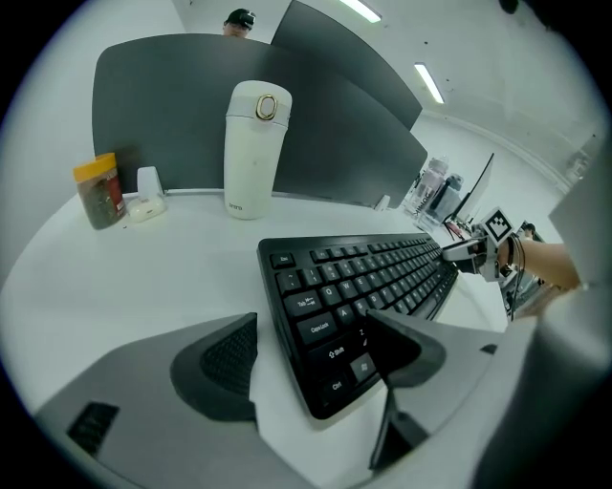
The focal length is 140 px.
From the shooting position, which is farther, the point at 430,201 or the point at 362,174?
the point at 430,201

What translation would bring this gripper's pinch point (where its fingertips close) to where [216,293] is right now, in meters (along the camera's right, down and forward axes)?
(-0.093, -0.005, 0.007)

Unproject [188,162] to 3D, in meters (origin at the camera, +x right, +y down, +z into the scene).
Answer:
(-0.184, -0.124, 0.167)

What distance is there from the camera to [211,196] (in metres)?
0.220

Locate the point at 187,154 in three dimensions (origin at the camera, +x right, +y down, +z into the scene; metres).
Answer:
(-0.180, -0.134, 0.158)

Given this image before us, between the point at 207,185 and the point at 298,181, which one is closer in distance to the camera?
the point at 207,185

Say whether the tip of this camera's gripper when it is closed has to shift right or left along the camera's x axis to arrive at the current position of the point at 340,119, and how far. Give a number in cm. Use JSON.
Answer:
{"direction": "right", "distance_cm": 5.4}

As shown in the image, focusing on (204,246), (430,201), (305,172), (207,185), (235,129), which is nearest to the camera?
(235,129)

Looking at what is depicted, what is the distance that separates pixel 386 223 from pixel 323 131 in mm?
303

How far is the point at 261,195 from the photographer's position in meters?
0.185

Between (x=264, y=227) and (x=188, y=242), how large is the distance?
10.3 centimetres

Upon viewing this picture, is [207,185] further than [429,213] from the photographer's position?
No

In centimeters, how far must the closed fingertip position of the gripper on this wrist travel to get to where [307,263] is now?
3.8

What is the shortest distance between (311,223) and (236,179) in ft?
0.474

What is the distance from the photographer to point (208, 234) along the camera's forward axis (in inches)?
6.41

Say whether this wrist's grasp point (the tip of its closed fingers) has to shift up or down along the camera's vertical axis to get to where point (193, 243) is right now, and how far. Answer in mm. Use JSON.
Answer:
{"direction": "up", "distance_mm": 53}

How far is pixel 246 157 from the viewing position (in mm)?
138

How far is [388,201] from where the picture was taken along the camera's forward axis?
431mm

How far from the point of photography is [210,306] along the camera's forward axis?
107mm

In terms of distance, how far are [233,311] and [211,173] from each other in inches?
8.53

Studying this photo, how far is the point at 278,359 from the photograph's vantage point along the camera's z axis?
9.6 centimetres

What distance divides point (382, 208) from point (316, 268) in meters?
0.430

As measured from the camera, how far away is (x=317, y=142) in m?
0.234

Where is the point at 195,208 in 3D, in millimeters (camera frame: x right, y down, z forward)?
(-174, -53, 187)

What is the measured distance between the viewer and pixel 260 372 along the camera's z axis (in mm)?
89

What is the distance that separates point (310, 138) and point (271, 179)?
0.121 meters

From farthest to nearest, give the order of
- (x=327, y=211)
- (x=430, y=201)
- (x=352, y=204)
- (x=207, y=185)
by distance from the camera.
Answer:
(x=430, y=201) → (x=352, y=204) → (x=327, y=211) → (x=207, y=185)
